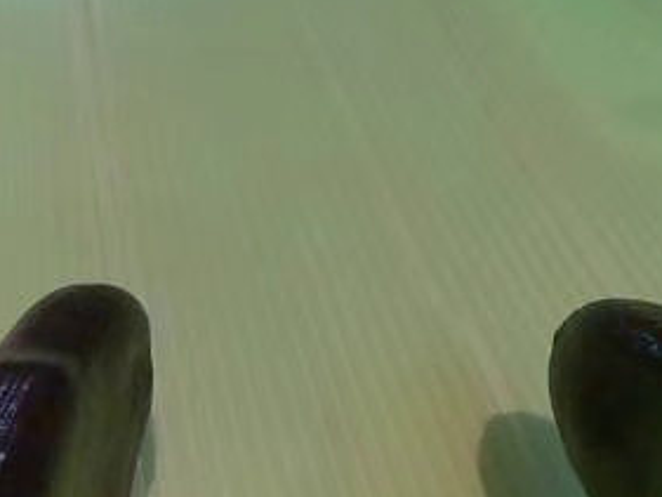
Work out how far the spot at pixel (316, 467) is from the camera's viewpoint. In centimeters, please.

12.8

Tell me the distance from the viewpoint to the spot at pixel (130, 177). In centimeters, please.

17.1

which one closer to camera, the spot at pixel (361, 281) or the spot at pixel (210, 22)?

spot at pixel (361, 281)

